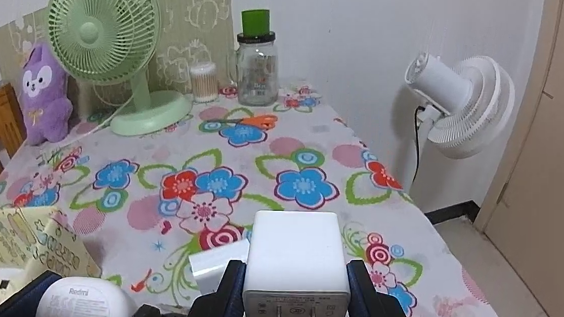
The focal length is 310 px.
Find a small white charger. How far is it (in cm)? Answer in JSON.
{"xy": [296, 276], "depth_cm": 11.0}
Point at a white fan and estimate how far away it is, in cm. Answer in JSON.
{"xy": [468, 100], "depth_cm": 64.3}
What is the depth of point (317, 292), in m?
0.105
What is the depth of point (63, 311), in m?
0.097
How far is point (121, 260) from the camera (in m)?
0.298
